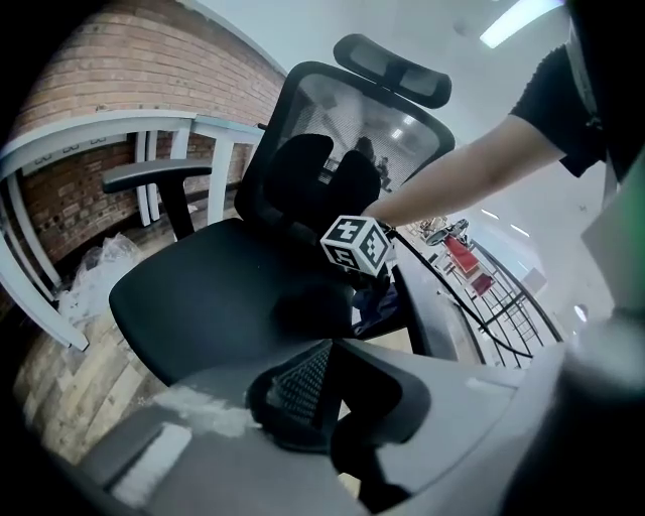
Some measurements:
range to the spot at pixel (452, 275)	243.9 centimeters
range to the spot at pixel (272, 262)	40.2 centimeters
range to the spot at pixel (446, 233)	216.1 centimeters
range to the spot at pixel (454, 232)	207.9 centimeters
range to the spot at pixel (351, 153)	34.6 centimeters
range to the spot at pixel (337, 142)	33.7 centimeters
